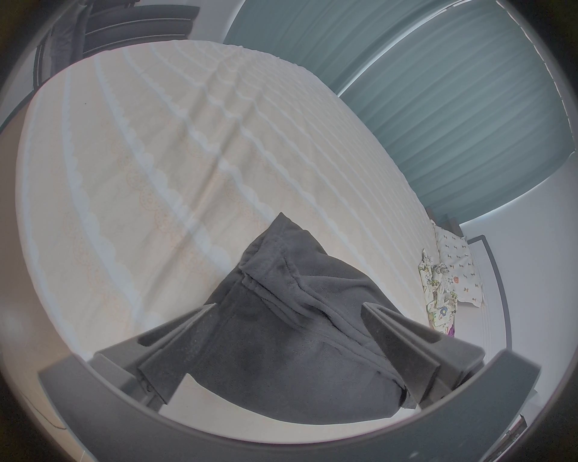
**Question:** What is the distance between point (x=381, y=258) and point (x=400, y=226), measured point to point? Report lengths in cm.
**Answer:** Approximately 25.5 centimeters

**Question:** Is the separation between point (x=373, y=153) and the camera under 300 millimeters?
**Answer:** No

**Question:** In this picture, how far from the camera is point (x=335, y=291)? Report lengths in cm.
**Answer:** Approximately 18.6 centimeters

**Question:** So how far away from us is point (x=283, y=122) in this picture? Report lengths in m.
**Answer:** Approximately 0.283 meters

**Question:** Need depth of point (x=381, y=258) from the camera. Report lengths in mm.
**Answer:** Approximately 301 millimeters

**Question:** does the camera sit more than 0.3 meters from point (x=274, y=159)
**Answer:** No

